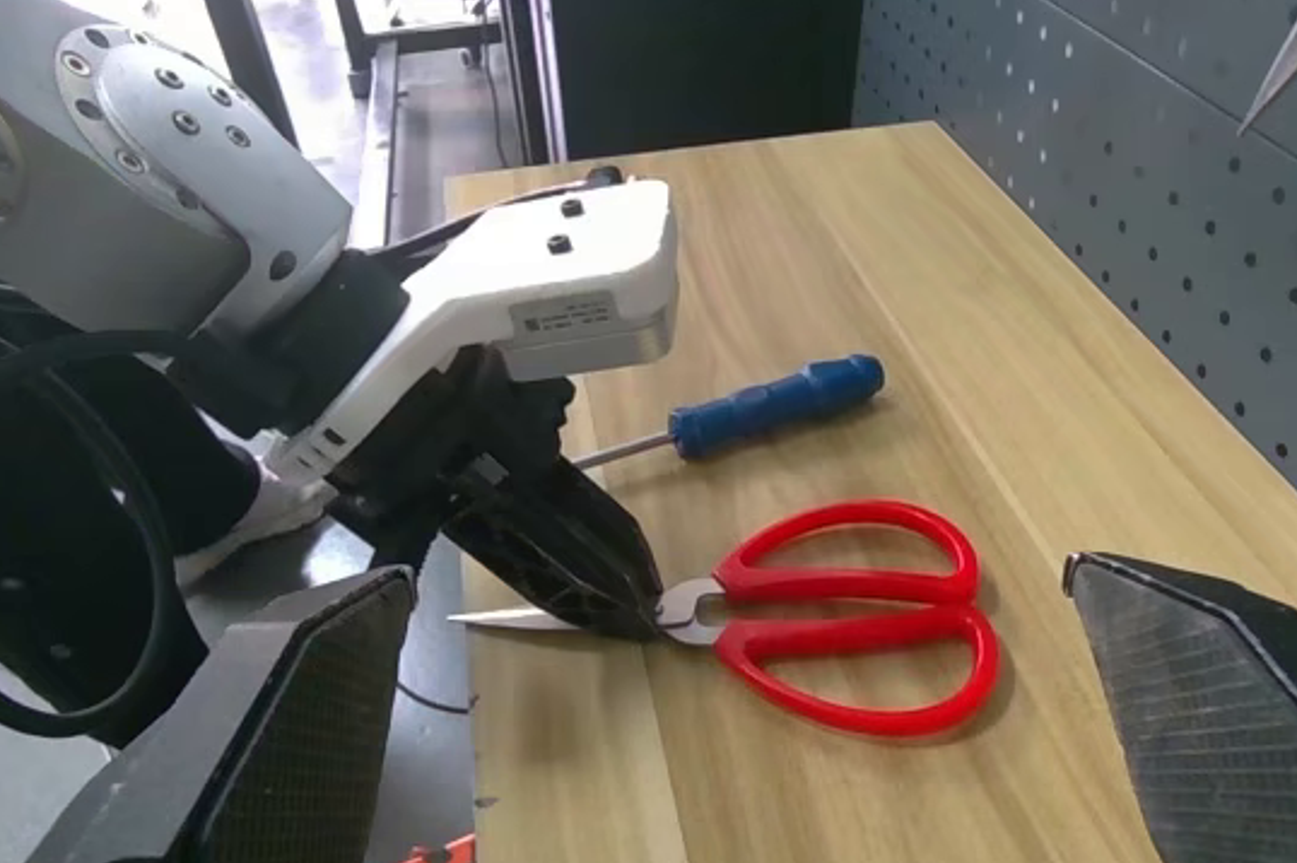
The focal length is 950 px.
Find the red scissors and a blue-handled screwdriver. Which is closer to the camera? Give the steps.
Red scissors: at (943, 611), depth: about 28.1 cm
Blue-handled screwdriver: at (830, 386), depth: about 34.6 cm
Depths: 28.1 < 34.6
Answer: red scissors
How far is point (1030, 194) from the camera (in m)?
0.45
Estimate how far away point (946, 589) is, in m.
0.29
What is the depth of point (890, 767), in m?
0.25
